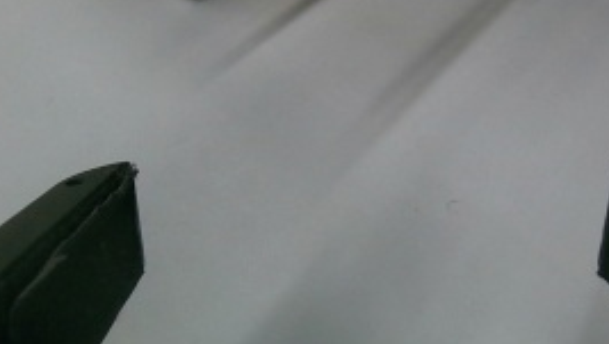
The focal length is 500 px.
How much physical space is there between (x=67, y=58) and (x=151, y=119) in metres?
0.054

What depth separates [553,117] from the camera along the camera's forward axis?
0.622 feet

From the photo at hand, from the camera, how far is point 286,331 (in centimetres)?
14.9

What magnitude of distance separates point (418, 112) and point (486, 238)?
5.6 cm

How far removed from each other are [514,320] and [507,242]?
0.083 feet

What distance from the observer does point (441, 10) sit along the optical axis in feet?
0.733

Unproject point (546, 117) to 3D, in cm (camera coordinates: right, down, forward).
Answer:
(9.5, -2.2, 19.0)

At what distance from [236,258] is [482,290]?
0.256 ft

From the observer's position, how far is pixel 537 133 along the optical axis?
0.608 feet

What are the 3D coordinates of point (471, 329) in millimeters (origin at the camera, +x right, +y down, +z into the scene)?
(50, 47, 148)

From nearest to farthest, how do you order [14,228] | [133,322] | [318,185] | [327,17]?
[14,228] → [133,322] → [318,185] → [327,17]

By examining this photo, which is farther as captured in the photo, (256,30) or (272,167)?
(256,30)

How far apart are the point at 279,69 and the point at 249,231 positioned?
0.074 m

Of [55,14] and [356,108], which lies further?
[55,14]

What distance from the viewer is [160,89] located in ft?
0.656

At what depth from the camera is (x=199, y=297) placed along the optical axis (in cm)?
15.4

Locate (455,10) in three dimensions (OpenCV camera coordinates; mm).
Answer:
(70, -75, 223)

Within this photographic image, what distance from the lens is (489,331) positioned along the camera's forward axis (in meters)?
0.147

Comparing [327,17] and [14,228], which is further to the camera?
[327,17]

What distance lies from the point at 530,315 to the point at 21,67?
21.4cm

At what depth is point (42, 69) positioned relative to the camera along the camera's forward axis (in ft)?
0.679

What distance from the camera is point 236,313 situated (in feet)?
0.497

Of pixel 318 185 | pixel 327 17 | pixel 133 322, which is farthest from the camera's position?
pixel 327 17
